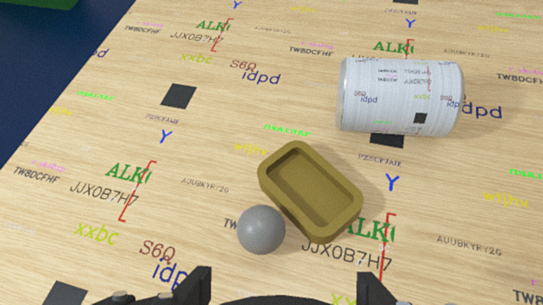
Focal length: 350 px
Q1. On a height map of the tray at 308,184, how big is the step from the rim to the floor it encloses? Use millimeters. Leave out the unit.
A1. 12

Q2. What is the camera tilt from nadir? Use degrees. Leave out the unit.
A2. 34

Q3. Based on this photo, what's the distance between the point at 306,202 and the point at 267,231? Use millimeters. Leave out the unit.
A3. 60

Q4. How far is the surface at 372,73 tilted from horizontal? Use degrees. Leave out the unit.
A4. 8

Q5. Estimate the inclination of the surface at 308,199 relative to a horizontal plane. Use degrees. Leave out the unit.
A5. 0

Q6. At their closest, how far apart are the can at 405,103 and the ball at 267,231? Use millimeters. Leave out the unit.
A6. 106

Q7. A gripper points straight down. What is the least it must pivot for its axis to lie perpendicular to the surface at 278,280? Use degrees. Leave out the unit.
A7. 0

